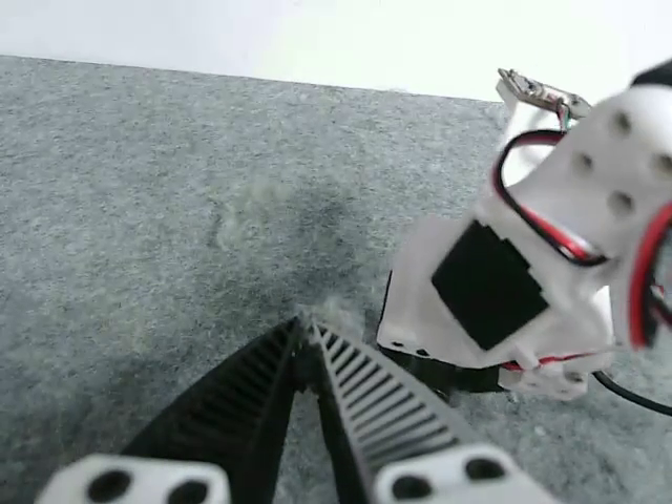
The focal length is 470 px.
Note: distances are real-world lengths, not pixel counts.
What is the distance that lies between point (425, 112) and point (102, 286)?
0.969 ft

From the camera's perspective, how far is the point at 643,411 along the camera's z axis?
0.741 ft

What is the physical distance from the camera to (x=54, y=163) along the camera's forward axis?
332 mm

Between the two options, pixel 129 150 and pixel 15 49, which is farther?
pixel 15 49

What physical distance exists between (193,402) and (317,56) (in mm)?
386

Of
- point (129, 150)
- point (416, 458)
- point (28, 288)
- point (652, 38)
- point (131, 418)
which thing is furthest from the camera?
point (652, 38)

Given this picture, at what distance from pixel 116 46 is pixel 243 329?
1.074ft

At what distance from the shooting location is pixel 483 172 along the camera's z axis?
1.178ft

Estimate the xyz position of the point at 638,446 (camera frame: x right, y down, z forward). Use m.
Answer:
(0.136, 0.087, 0.212)

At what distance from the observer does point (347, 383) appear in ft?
0.335

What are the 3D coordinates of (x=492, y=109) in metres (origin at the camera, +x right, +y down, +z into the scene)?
(0.142, -0.128, 0.427)

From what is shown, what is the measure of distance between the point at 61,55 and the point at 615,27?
486mm

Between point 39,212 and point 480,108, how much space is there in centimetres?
35.7

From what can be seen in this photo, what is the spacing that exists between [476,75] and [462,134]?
7.0 cm

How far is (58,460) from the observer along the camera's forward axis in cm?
19.5

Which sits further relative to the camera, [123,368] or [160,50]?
[160,50]

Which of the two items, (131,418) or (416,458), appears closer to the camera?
(416,458)

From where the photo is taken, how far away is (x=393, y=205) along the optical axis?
32.5 cm

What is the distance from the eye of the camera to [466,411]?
22.1 cm

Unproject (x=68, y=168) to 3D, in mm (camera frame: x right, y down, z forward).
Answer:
(-185, -58, 330)

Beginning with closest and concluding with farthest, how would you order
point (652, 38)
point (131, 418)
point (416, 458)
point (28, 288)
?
point (416, 458) < point (131, 418) < point (28, 288) < point (652, 38)

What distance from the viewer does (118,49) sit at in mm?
432

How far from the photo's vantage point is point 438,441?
84 millimetres
